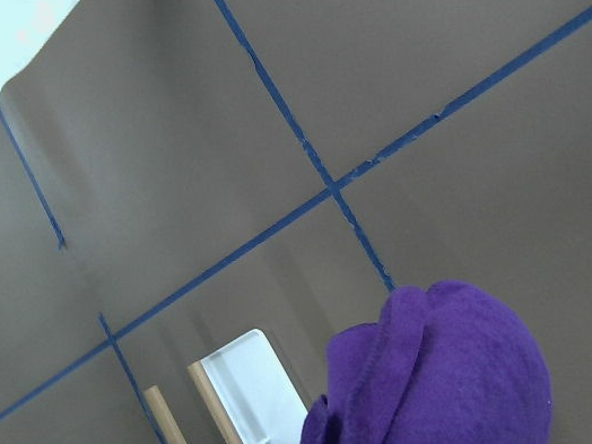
| the point at (383, 22) depth (from camera) | 52.0 centimetres |
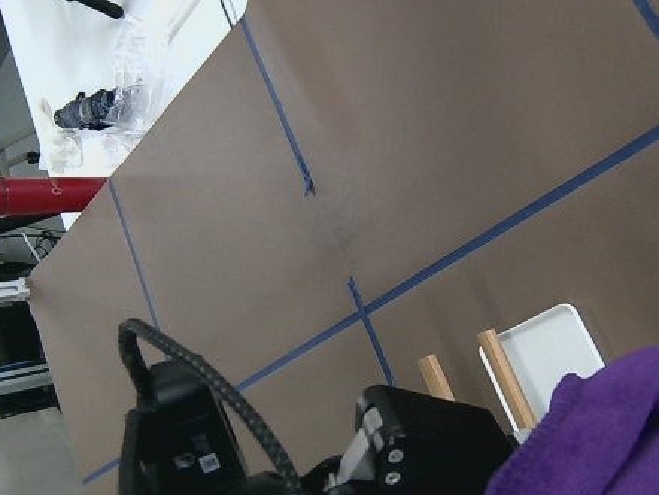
| the point at (152, 476) depth (from camera) | 28.3 centimetres |
